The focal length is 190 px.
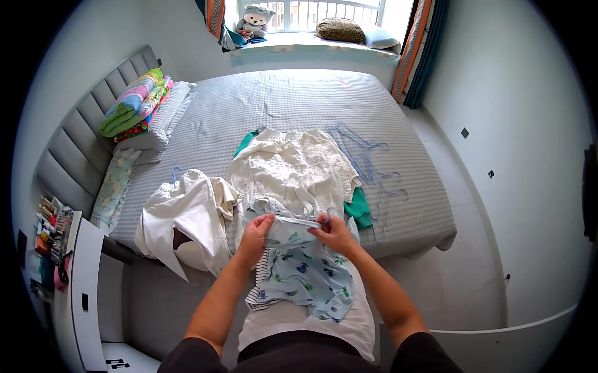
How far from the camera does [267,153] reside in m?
0.805

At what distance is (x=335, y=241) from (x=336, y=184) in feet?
1.106

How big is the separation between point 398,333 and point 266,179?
25.95 inches

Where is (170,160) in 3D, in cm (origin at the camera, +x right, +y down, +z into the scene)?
(-73.9, -18.1, 84.6)

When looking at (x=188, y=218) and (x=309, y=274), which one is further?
(x=188, y=218)

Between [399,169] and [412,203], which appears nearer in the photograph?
[412,203]

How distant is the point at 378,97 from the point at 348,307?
4.365ft

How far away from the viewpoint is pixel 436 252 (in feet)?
3.349

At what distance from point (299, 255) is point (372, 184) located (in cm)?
43.6

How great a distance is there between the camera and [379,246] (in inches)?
26.56

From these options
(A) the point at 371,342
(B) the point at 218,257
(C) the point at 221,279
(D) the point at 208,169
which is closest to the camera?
(C) the point at 221,279

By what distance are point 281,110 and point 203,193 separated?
2.117 feet

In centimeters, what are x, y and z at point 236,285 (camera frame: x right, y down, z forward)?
(-14.1, 18.8, 34.1)

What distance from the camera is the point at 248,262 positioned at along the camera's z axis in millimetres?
385

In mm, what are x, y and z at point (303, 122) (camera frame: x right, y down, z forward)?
(-13, -383, 981)

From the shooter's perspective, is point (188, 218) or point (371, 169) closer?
point (188, 218)

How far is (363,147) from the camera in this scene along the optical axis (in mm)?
889

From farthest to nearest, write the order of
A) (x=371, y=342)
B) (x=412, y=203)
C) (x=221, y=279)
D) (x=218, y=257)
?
1. (x=412, y=203)
2. (x=218, y=257)
3. (x=371, y=342)
4. (x=221, y=279)

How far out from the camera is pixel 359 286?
55.0 centimetres

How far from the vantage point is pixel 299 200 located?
706 millimetres

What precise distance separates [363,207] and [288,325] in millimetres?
485

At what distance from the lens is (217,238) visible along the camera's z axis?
0.623 metres

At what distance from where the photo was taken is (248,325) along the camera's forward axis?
0.436m
